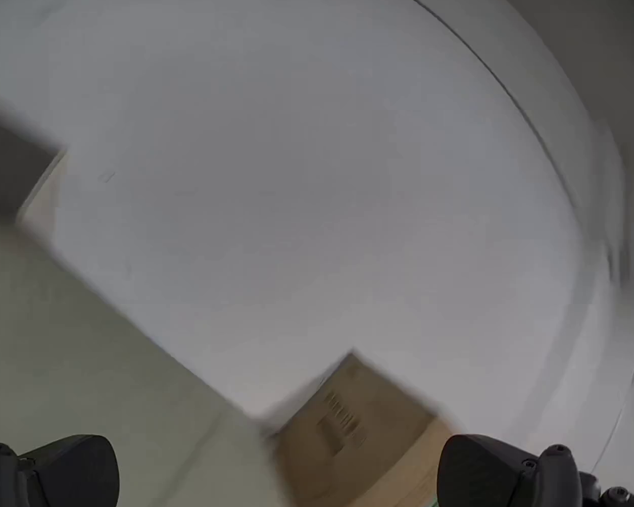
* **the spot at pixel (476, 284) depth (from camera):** 53.4 in.
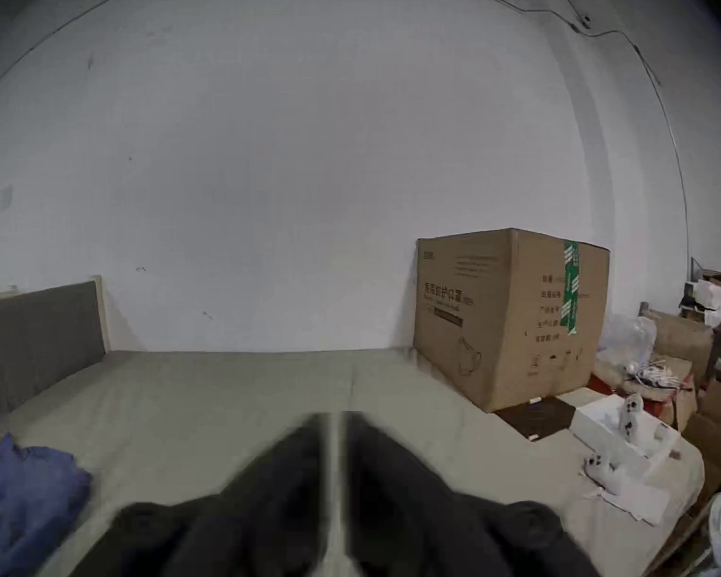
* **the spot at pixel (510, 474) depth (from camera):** 15.6 in.
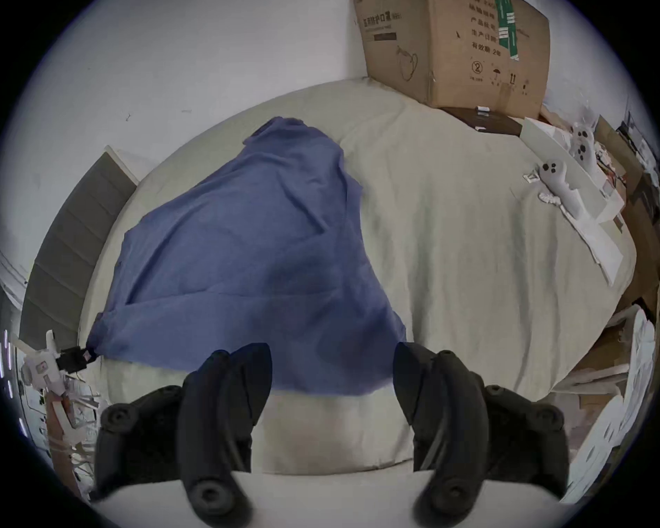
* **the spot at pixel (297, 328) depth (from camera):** 7.5 in.
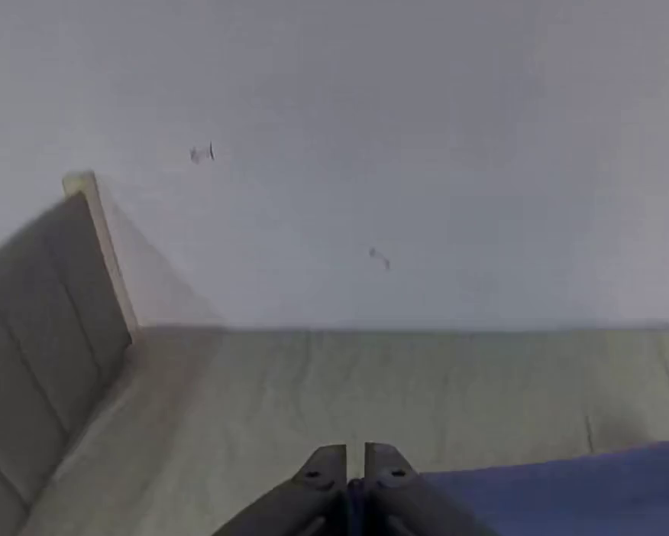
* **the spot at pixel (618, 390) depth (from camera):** 27.3 in.
